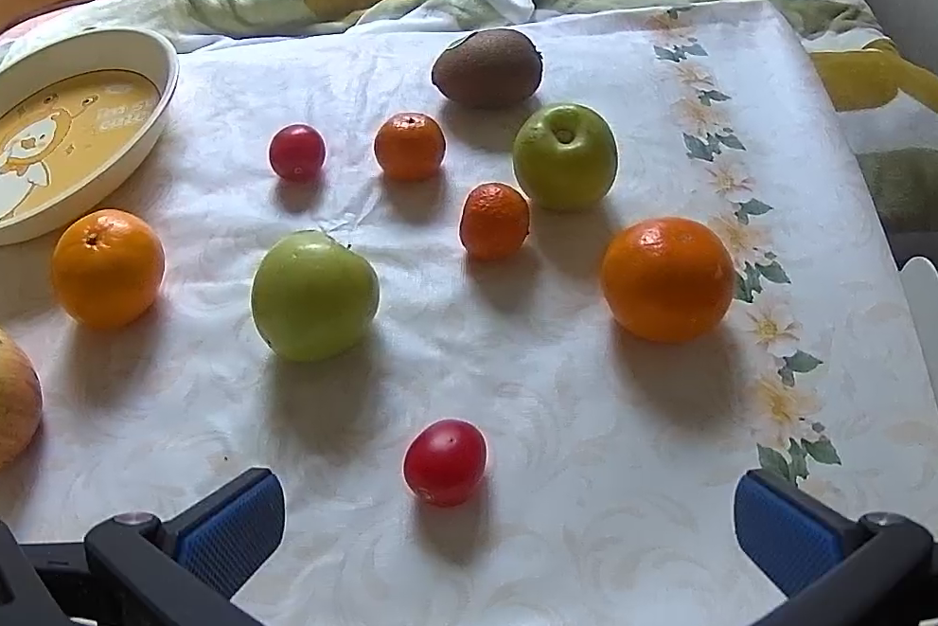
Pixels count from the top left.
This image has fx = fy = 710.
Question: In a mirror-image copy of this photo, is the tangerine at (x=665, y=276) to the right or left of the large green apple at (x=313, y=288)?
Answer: left

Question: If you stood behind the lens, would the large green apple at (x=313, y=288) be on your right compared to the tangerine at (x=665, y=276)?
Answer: no

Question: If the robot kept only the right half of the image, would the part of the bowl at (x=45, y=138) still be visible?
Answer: no

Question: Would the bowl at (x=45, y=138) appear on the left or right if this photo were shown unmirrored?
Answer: left

